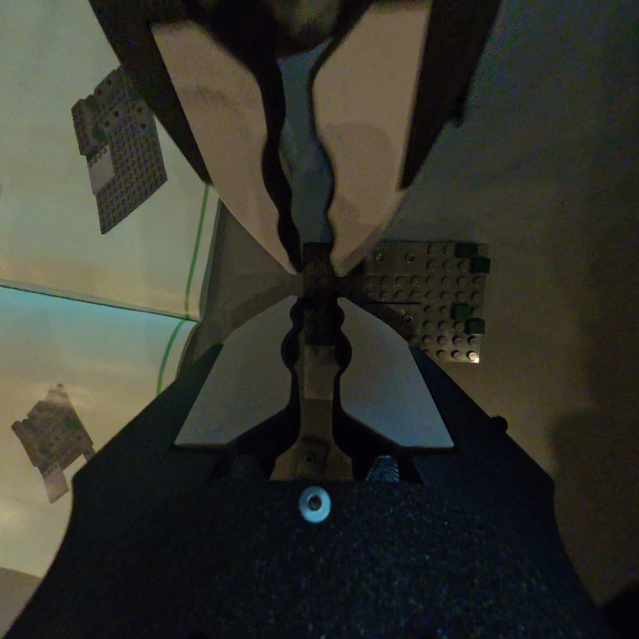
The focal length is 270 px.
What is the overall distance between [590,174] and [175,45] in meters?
0.197

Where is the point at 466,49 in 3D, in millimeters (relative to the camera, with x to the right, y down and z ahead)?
(33, -61, 60)

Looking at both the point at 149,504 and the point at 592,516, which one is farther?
the point at 592,516

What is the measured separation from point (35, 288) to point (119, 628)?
0.215 m

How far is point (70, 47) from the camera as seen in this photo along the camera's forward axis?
16.7cm

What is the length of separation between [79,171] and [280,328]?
0.178m

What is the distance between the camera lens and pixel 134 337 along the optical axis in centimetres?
15.3

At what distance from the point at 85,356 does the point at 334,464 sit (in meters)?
0.156

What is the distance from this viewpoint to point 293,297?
0.404ft

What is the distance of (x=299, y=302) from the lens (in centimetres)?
12.0

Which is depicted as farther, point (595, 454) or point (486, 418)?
point (595, 454)

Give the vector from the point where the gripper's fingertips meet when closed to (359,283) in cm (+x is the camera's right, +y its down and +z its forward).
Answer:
(2.3, -1.1, 0.4)

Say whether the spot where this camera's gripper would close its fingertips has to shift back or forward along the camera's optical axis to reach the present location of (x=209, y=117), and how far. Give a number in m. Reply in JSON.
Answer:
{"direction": "back", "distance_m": 0.063}

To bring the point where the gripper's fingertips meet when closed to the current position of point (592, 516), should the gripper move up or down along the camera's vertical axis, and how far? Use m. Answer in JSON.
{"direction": "down", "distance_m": 0.118}

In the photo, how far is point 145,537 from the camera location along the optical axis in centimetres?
4.4

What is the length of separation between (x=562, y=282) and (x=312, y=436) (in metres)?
0.166

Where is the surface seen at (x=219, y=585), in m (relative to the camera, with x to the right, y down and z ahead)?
(-0.015, 0.040, 0.040)

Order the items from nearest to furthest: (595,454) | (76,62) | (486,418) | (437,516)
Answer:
(437,516), (486,418), (595,454), (76,62)

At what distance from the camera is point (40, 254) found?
0.170 meters

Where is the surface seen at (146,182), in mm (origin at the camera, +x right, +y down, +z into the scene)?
(-105, -84, 164)

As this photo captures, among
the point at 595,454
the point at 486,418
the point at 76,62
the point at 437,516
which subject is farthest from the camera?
the point at 76,62

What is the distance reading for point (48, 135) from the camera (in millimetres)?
169

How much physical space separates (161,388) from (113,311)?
0.195 ft

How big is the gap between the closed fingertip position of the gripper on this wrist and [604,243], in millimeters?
158

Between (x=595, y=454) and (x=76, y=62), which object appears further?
(x=76, y=62)

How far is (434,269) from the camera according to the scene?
143 mm

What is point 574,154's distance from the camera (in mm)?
144
